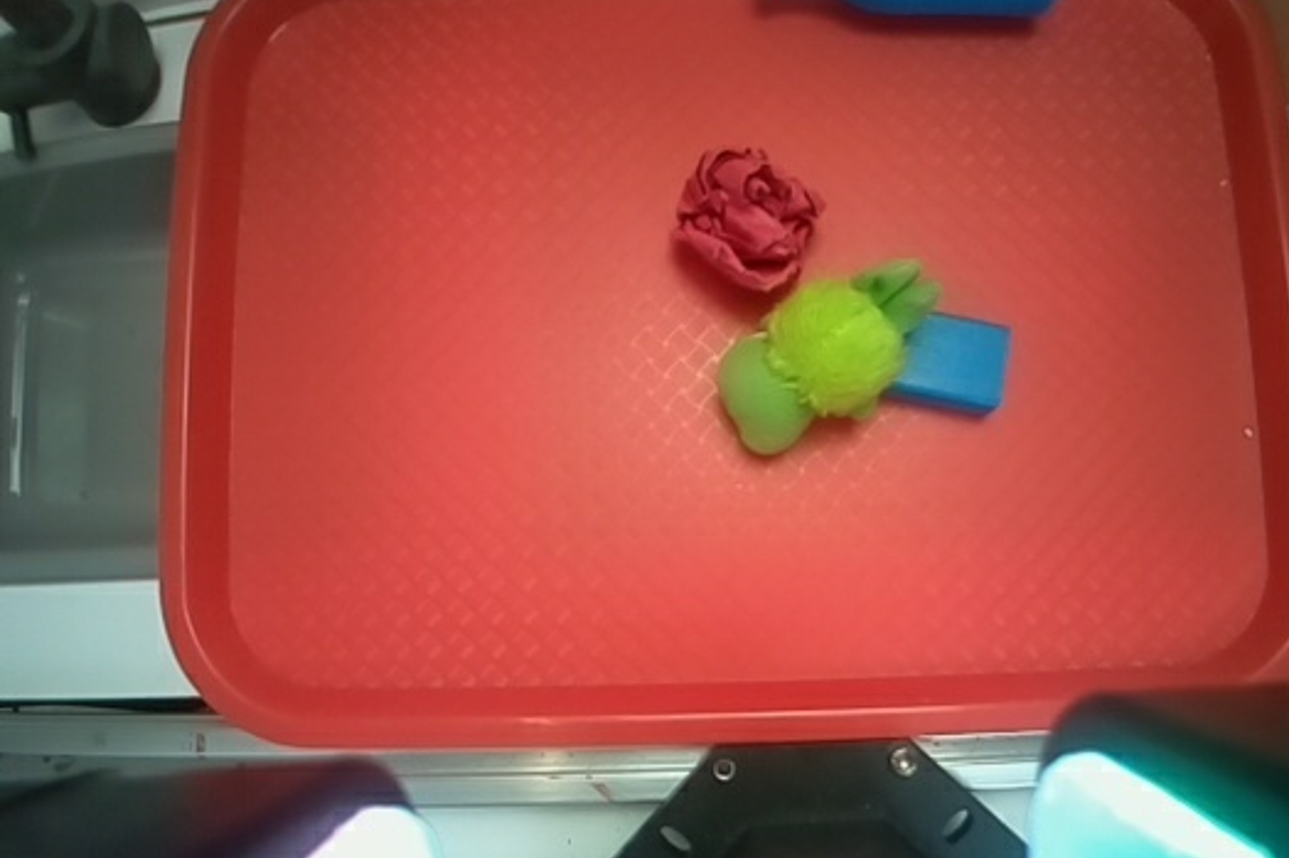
The real-world width of the red lumpy plush toy is close to five centimetres.
From where the picture was taken, the red plastic tray is about twenty-nine centimetres away.
The red lumpy plush toy sits twenty-six centimetres from the camera.
Relative to the camera, the flat blue rectangular block sits at a depth of twenty-eight centimetres.
